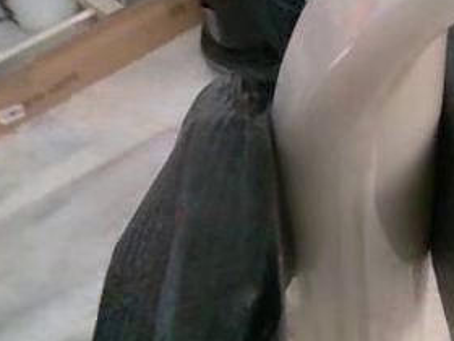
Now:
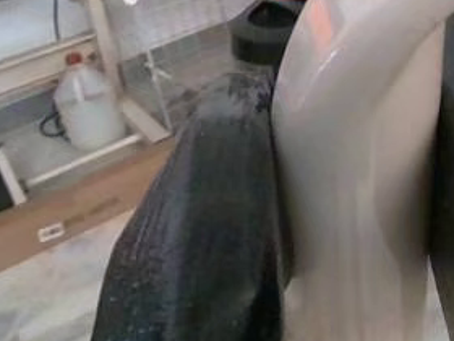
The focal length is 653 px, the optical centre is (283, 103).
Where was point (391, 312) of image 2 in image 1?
on the gripper
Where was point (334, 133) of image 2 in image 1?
moved
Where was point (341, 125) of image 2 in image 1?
moved
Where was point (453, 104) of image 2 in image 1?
on the gripper
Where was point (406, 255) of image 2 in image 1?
on the gripper
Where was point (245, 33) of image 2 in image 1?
out of view
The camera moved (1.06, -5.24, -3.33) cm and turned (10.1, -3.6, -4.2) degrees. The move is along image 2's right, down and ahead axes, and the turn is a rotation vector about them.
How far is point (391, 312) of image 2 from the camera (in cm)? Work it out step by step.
Match in image 1: it moves with the camera, so can't triangulate
Depth by eye: about 9.0 cm
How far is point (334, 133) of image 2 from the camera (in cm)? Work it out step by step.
Match in image 1: it moved, so can't triangulate
Depth by eye: about 6.8 cm
